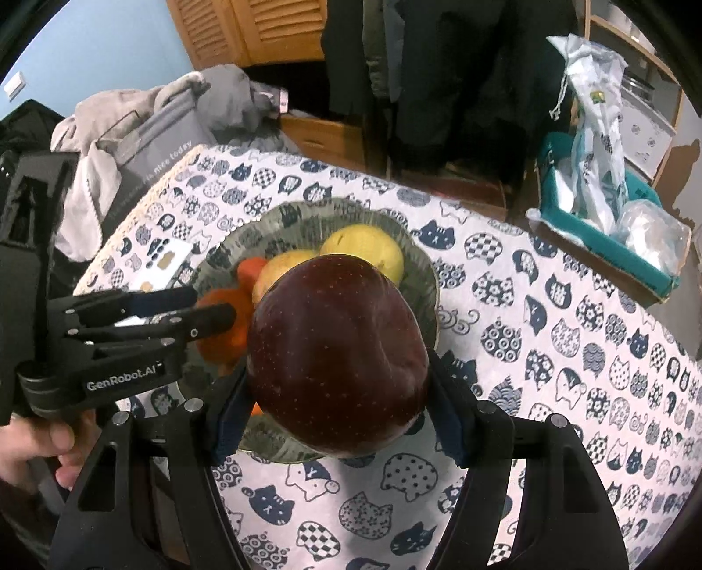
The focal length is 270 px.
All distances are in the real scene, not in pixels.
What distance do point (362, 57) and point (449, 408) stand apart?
22.30 inches

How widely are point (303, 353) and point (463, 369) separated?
167 millimetres

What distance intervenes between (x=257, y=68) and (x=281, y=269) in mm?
872

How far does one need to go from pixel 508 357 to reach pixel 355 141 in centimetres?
68.9

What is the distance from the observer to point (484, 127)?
417 mm

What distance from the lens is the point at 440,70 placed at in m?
0.31

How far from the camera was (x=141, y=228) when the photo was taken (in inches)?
14.39

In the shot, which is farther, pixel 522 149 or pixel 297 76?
pixel 297 76

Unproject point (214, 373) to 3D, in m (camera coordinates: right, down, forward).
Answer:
(-0.126, 0.091, 0.242)

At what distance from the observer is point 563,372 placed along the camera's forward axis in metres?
0.18

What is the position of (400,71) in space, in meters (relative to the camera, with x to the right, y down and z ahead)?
(0.106, -0.368, 0.355)

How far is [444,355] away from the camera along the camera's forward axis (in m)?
0.20

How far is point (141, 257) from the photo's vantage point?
0.35 meters

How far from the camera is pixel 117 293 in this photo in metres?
0.15

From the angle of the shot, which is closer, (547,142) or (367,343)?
(367,343)

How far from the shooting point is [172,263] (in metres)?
0.32

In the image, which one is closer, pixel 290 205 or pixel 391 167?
pixel 290 205

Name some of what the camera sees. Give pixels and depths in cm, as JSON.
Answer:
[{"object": "dark red apple", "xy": [338, 355], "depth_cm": 7.3}]
